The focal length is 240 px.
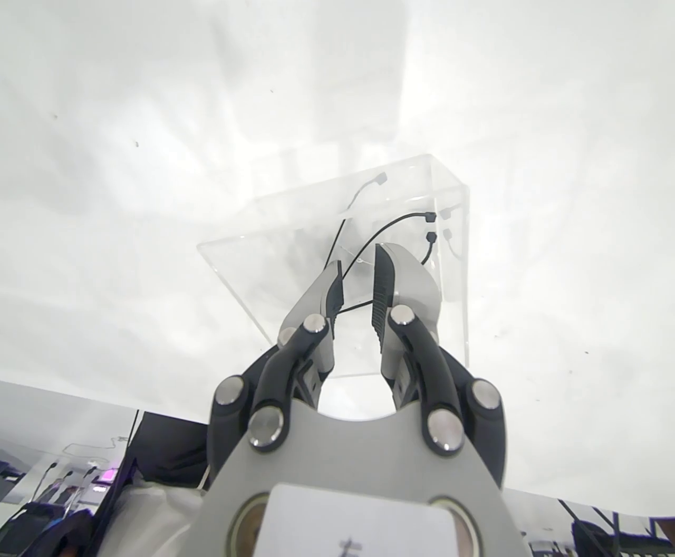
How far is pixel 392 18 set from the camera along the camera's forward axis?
7.9cm

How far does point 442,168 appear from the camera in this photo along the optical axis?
0.104m

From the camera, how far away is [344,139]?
10.0 cm

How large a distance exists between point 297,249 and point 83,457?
4520mm

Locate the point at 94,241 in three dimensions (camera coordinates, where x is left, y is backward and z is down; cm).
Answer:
(15.5, -13.8, -1.1)

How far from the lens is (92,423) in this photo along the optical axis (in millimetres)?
2144

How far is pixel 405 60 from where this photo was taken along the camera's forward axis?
84mm

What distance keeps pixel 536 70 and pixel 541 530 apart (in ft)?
15.045

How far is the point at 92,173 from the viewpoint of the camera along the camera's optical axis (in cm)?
11.5

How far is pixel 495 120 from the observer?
0.304 feet

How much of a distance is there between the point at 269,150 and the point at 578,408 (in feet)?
1.037

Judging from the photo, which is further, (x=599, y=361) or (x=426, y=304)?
(x=599, y=361)

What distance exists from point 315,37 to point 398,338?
0.108 meters

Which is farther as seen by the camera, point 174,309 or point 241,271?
point 174,309

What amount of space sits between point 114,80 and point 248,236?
77mm

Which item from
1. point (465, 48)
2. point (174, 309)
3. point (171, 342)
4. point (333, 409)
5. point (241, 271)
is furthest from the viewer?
point (333, 409)

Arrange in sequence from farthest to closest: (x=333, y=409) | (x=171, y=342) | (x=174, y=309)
(x=333, y=409) → (x=171, y=342) → (x=174, y=309)

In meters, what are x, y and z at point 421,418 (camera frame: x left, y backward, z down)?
(-0.017, -0.061, 0.041)

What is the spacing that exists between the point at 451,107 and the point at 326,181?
0.193 ft

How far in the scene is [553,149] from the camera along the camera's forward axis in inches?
3.81

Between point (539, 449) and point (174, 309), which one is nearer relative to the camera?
point (174, 309)

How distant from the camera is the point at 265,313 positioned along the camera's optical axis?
0.542 ft

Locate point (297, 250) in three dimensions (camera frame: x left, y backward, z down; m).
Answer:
(0.034, -0.133, -0.006)
